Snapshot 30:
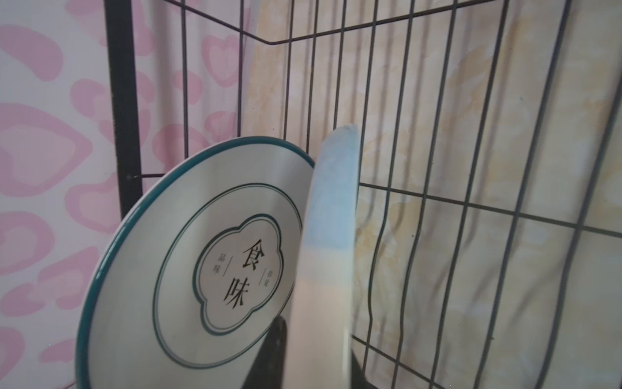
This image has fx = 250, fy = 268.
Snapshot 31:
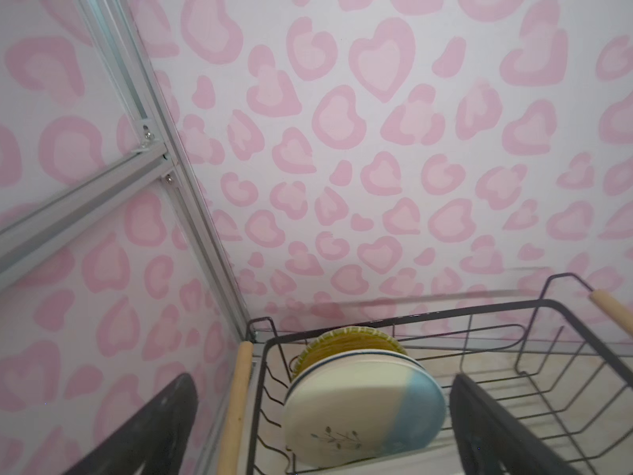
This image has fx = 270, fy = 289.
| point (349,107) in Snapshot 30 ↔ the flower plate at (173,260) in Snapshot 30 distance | 18.1 centimeters |
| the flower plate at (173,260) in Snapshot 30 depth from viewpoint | 14.0 centimeters |
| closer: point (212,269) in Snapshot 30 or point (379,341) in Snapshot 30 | Point (212,269) in Snapshot 30 |
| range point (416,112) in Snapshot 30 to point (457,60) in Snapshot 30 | 4.0 centimeters |
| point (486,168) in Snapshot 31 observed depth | 35.4 centimeters |
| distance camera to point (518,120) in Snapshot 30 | 16.2 centimeters |
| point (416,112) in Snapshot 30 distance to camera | 19.5 centimeters |
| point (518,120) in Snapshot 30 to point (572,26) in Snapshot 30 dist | 5.1 centimeters |
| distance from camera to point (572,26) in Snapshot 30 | 14.5 centimeters |
